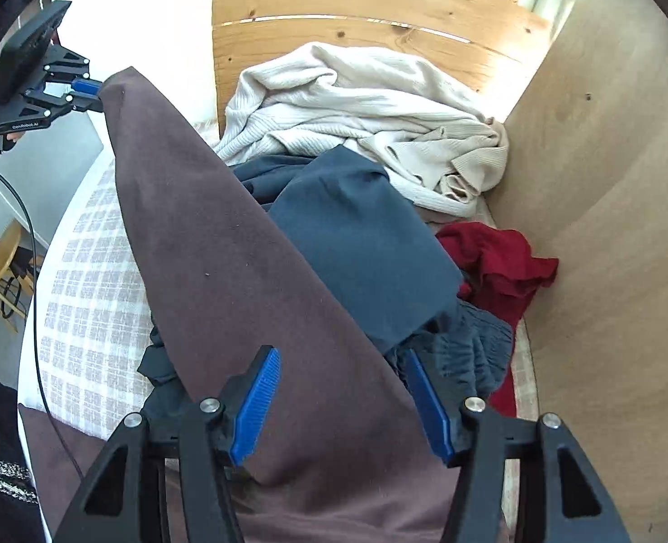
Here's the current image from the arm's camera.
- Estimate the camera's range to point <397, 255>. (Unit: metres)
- Its depth is about 0.152 metres.
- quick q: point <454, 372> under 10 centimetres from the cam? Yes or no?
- No
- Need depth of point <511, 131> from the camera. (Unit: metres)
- 0.239 metres.
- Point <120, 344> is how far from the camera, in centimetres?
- 19.9 centimetres or so.
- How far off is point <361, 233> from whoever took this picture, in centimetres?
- Maybe 15.7 centimetres.
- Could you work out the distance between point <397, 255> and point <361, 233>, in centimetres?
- Best guess: 2.4 centimetres.
